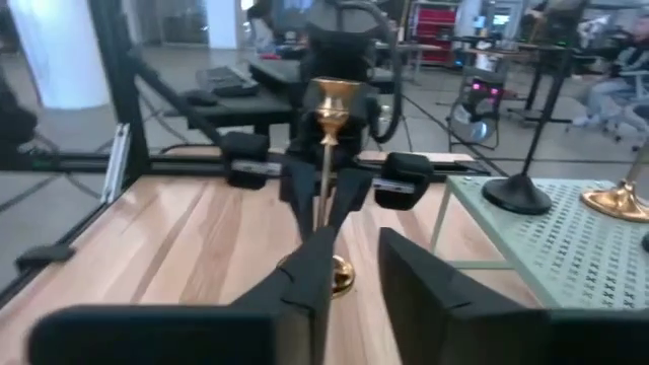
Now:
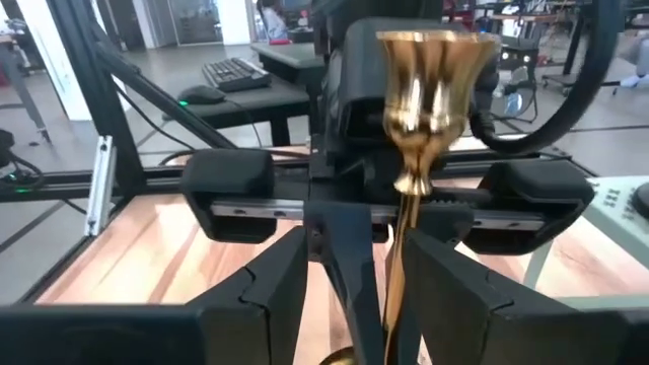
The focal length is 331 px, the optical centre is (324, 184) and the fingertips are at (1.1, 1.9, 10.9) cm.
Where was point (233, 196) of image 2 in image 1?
[245, 158]
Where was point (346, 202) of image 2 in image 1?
[305, 162]
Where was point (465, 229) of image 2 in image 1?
[369, 186]
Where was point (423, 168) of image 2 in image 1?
[333, 133]
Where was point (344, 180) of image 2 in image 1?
[307, 155]
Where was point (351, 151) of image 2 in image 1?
[311, 139]
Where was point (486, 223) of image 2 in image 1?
[382, 186]
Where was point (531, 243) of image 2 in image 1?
[410, 202]
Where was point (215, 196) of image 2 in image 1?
[235, 157]
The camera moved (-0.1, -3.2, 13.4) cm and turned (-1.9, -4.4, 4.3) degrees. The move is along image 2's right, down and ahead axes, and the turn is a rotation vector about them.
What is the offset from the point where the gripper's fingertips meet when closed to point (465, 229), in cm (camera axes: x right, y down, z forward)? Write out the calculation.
Match in image 1: (369, 186)
Lens distortion: small
Without the rotation = (369, 186) rotated by (1.9, 4.4, -4.3) degrees = (395, 171)
Disparity in x = 395 - 465 = -70 px
Pixels from centre = 395 - 324 = 71 px
Depth = (focal length · move right - pixels from centre · move ahead) / disparity = (331 · (-0.1) - 71 · 13.4) / (-70) = (-33.1 - 951.4) / (-70) = -984.5 / (-70) = 14.1 cm
Right of the camera = (x - centre x) · depth / focal length = (465 - 324) · 14.1 / 331 = 6.0 cm
Down from the camera = (y - centre y) · depth / focal length = (229 - 184) · 14.1 / 331 = 1.9 cm
Offset = (right, down, depth) - fingertips = (6.0, 1.9, 14.1) - (1.1, 1.9, 10.9) = (4.9, 0.0, 3.2) cm
Between the fingers? no
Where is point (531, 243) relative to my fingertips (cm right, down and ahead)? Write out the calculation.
Match in image 1: (410, 202)
Lens distortion: small
Without the rotation = (410, 202) rotated by (1.9, 4.4, -4.3) degrees = (438, 184)
Disparity in x = 438 - 531 = -93 px
Pixels from centre = 438 - 324 = 114 px
Depth = (focal length · move right - pixels from centre · move ahead) / disparity = (331 · (-0.1) - 114 · 13.4) / (-93) = (-33.1 - 1527.6) / (-93) = -1560.7 / (-93) = 16.8 cm
Right of the camera = (x - centre x) · depth / focal length = (531 - 324) · 16.8 / 331 = 10.5 cm
Down from the camera = (y - centre y) · depth / focal length = (243 - 184) · 16.8 / 331 = 3.0 cm
Offset = (right, down, depth) - fingertips = (10.5, 3.0, 16.8) - (1.1, 1.9, 10.9) = (9.4, 1.1, 5.9) cm
Between the fingers? no
